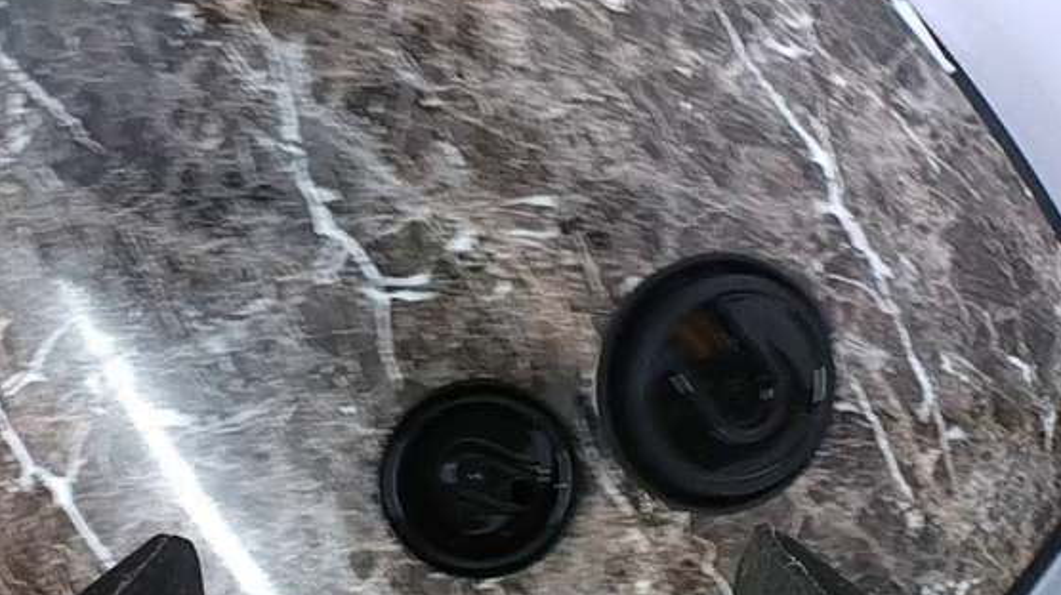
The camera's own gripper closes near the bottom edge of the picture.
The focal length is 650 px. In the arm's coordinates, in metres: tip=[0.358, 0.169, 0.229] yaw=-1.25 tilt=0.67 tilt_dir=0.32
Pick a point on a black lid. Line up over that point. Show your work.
Black lid: pixel (478, 477)
Where the gripper would land: (470, 461)
Error right in the image ≈ 0.003 m
Error up in the image ≈ -0.009 m
Image right, in the arm's axes = (cos(yaw), sin(yaw)) = (cos(-1.25), sin(-1.25)) = (0.315, -0.949)
Image up, in the arm's axes = (-sin(yaw), cos(yaw)) = (0.949, 0.315)
Move = error right · image right + error up · image up = 0.003 · (0.315, -0.949) + (-0.009) · (0.949, 0.315) = (-0.008, -0.006) m
New position = tip + move = (0.358, 0.169) + (-0.008, -0.006) = (0.350, 0.163) m
Length of the move = √((-0.008)² + (-0.006)²) = 0.010 m
Lined up before moving (within 0.02 m)? 0.010 < 0.02, so yes
